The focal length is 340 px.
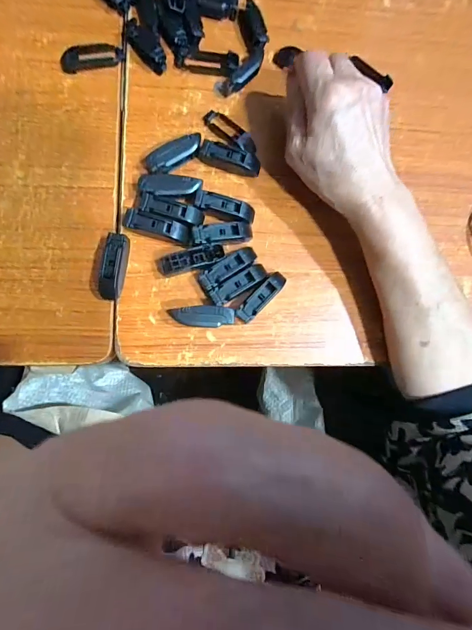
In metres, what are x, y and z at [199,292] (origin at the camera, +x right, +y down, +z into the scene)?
(-0.032, -0.020, 0.305)

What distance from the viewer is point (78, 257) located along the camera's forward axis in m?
0.30

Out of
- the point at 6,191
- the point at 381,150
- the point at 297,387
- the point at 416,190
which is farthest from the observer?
the point at 297,387

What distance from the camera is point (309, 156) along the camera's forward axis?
0.875ft

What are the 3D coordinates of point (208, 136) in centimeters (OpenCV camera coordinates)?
(-2.5, -16.8, 32.2)

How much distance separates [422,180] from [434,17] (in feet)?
0.60

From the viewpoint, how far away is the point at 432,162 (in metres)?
0.35

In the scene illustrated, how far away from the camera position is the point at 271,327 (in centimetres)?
30.9

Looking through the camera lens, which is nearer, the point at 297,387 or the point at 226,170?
the point at 226,170

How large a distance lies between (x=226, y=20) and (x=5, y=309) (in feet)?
1.13

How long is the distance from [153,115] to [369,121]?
192 mm

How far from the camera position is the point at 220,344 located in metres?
0.30

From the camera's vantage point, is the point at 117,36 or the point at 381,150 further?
the point at 117,36

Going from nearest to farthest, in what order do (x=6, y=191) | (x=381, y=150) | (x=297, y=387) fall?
(x=381, y=150)
(x=6, y=191)
(x=297, y=387)

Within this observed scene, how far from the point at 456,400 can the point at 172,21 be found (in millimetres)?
413

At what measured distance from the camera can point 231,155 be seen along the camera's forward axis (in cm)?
30.6

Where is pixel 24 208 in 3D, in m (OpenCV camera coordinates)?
(-0.186, -0.094, 0.302)

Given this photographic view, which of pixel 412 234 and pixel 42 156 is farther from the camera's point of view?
pixel 42 156

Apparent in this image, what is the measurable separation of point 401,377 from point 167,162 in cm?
27.6

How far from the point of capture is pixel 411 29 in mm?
359

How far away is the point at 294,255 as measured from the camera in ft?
1.04

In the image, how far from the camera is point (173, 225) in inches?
11.70

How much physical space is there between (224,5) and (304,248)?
0.806ft
